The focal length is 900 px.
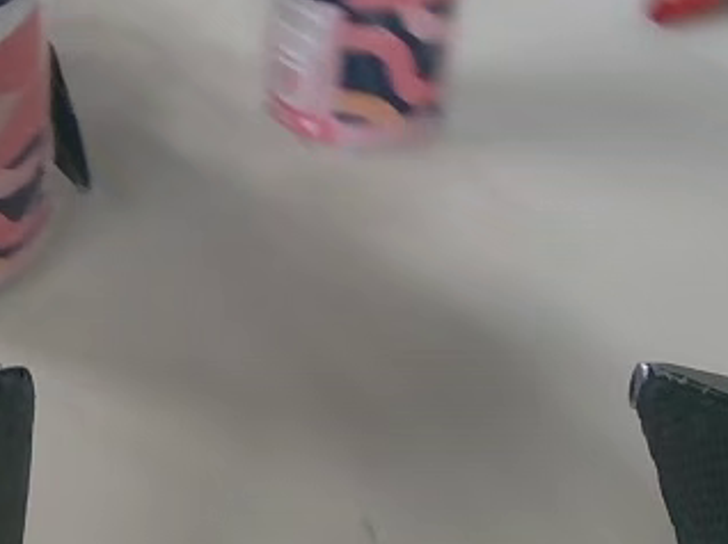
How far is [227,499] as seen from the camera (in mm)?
200

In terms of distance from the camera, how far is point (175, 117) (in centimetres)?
33.5

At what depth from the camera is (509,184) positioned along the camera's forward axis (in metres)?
0.322

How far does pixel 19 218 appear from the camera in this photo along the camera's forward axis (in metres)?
0.223

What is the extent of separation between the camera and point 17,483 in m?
0.090

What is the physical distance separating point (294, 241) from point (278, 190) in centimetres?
2.9

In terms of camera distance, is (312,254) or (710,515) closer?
(710,515)

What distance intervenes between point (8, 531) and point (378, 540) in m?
0.122

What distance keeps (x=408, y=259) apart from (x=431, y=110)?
73mm

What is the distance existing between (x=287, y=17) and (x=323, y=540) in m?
0.181

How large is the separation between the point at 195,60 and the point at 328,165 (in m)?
0.091

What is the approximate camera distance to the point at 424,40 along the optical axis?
0.303 meters

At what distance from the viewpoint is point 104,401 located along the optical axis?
22.2 centimetres

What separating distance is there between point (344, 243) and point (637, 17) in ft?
0.750

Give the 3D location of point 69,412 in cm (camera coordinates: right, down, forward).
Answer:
(-7.4, 3.5, 21.8)

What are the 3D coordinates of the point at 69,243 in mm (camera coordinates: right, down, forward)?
(-90, -9, 268)

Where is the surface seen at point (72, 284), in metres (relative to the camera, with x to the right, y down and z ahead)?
(-0.085, 0.004, 0.255)

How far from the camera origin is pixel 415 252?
284 mm

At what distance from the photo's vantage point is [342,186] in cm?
31.0
